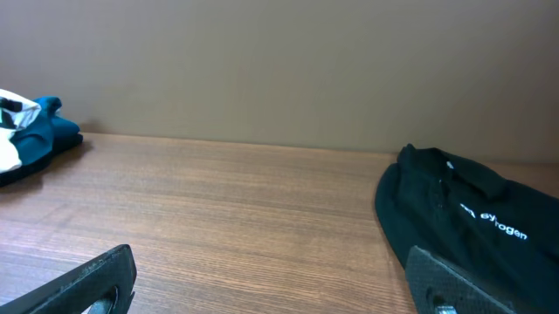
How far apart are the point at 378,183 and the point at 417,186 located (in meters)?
0.06

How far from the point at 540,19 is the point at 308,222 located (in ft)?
1.63

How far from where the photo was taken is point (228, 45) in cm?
56.4

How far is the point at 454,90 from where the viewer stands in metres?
0.53

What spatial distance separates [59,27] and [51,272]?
546 mm

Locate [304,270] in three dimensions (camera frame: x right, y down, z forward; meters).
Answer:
(0.032, 0.132, 0.324)

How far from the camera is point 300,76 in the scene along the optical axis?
22.39 inches

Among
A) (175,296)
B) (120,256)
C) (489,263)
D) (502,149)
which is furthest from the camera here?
(502,149)

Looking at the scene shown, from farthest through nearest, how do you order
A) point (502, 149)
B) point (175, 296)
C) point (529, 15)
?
1. point (502, 149)
2. point (529, 15)
3. point (175, 296)

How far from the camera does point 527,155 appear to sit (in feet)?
1.85

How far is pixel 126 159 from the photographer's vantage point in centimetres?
58.5

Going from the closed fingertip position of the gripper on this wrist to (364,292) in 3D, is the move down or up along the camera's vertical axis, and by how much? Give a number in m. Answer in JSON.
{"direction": "down", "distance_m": 0.110}

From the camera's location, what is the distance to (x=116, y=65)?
0.63m

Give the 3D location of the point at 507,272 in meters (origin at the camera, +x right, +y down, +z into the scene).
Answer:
(0.251, 0.127, 0.306)

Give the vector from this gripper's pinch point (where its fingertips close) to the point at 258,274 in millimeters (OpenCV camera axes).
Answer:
(-20, 99, 224)

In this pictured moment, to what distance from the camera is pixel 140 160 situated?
1.903 ft

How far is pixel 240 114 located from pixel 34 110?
395 millimetres

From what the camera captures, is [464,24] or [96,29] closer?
[464,24]

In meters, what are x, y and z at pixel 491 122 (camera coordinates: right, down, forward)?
(0.418, -0.065, 0.546)

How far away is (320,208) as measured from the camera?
43.2 cm

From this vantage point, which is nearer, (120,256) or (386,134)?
(120,256)

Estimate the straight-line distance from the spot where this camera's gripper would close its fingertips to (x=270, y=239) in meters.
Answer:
0.29

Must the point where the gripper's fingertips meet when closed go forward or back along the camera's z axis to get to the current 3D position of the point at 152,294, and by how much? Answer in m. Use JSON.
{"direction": "forward", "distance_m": 0.202}

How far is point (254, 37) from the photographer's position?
54.8 centimetres

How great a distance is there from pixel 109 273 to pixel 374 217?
38.7 cm

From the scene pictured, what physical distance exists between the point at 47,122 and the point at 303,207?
52.4 centimetres

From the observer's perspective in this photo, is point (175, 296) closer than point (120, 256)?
No
